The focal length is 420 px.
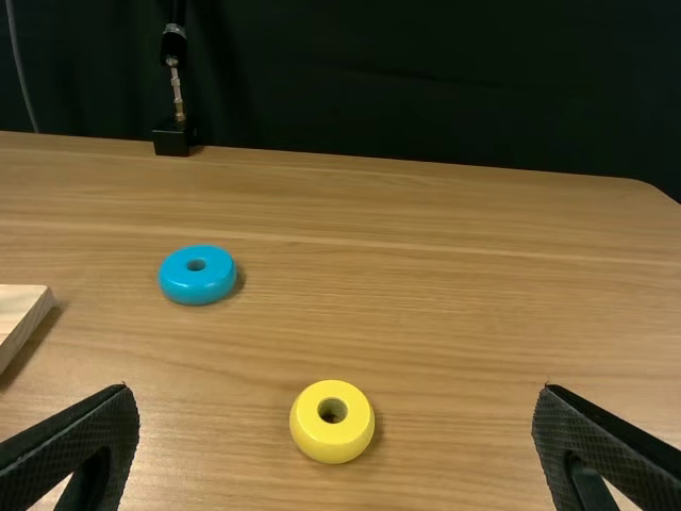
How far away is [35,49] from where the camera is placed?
0.652 m

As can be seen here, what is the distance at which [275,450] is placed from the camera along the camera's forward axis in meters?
0.236

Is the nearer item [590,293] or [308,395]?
[308,395]

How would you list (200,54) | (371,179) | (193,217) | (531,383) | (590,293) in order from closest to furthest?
(531,383), (590,293), (193,217), (371,179), (200,54)

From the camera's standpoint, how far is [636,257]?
43.8cm

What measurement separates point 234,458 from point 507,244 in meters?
0.342

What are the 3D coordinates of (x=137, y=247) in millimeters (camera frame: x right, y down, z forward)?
(-185, -9, 388)

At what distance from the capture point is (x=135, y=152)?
568 mm

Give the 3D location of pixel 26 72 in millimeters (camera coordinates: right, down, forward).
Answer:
(-509, -305, 675)

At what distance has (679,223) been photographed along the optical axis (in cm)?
51.0

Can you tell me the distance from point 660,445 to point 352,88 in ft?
2.183

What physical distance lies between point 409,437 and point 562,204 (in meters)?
0.413

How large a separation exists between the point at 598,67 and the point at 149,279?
2.247 feet

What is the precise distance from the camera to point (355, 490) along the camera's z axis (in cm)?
22.2

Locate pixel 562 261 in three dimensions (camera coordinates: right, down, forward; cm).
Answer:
(23.4, 0.4, 41.9)

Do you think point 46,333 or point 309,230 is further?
point 309,230

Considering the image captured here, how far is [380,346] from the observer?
308mm

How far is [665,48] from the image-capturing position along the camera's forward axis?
0.594 metres

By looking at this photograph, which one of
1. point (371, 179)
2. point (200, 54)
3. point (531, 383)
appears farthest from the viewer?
point (200, 54)

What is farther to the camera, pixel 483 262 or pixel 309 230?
pixel 309 230

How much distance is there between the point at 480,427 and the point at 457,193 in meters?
0.341

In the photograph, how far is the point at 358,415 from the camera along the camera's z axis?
0.236m

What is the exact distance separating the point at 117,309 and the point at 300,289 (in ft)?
0.476
